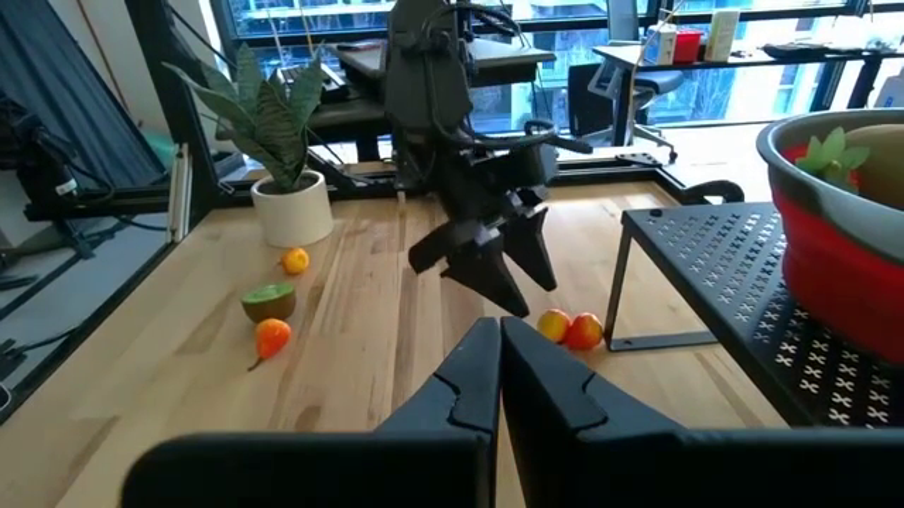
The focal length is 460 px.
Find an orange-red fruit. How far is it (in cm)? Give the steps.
Location: (585, 332)
Endpoints: (583, 313), (583, 349)
Size in the image = 349 - 313 = 36 px
Physical size ≈ 3.1 cm
Distance = focal length × physical size / size in the image = 460 × 3.1 / 36 = 39.6 cm
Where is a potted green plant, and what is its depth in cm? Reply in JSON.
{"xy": [264, 113], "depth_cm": 52.6}
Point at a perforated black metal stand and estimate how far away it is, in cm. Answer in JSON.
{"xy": [695, 337], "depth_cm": 42.2}
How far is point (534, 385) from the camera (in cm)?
7.3
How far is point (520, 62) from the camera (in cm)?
109.7
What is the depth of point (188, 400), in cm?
38.2
